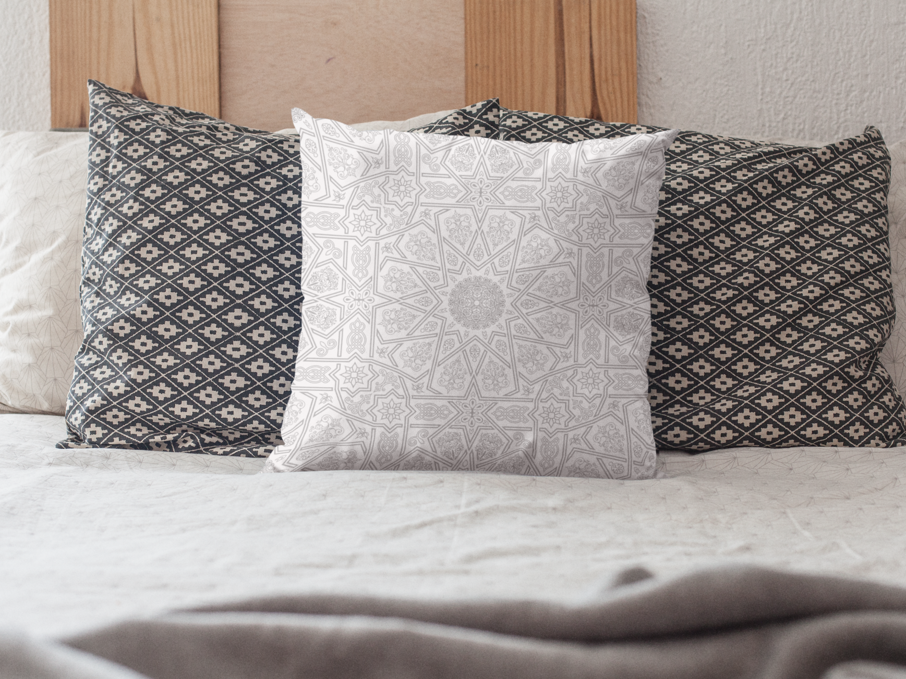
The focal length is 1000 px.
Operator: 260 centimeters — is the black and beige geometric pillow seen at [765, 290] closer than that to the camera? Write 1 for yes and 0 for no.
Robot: 1
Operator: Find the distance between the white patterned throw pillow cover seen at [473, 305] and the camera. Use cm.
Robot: About 122.9 centimeters.
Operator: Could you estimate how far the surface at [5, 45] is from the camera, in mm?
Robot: I'd say 1866 millimeters.
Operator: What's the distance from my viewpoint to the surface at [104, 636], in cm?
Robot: That's 71.4 centimeters.
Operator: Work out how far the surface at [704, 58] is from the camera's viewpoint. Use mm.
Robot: 1929 millimeters or so.
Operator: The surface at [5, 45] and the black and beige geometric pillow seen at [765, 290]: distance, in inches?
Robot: 57.1 inches or so.
